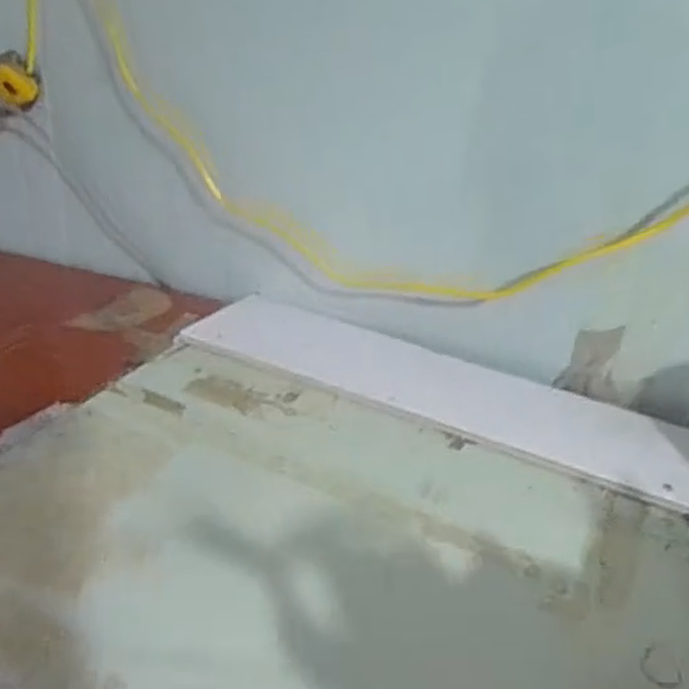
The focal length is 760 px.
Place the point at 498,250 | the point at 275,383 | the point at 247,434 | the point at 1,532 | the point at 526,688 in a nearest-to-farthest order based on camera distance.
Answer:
the point at 526,688
the point at 1,532
the point at 247,434
the point at 275,383
the point at 498,250

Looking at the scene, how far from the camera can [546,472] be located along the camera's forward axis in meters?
0.714

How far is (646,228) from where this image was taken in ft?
2.550

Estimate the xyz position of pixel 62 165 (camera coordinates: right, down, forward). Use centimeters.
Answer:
(-39.5, -24.9, 104.3)

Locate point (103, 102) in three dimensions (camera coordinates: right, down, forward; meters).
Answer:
(-0.312, -0.311, 0.972)

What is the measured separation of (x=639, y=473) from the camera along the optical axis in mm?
712

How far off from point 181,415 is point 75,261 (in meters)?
0.462

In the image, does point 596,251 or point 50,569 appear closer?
point 50,569

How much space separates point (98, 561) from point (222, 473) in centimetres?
13.7

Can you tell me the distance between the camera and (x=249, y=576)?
559 millimetres

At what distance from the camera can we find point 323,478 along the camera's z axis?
2.178 ft

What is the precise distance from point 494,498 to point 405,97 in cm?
47.6

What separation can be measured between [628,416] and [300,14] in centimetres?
56.8

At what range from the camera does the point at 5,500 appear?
0.616 m

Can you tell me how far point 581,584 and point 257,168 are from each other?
591 mm

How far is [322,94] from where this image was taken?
902mm

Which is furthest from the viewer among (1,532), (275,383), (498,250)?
(498,250)

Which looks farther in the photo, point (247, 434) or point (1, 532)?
point (247, 434)

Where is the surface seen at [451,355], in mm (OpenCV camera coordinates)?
(122, 14, 890)

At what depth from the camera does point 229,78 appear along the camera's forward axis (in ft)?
2.933

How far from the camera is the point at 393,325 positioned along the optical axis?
0.904m

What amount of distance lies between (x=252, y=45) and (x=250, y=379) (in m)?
0.389
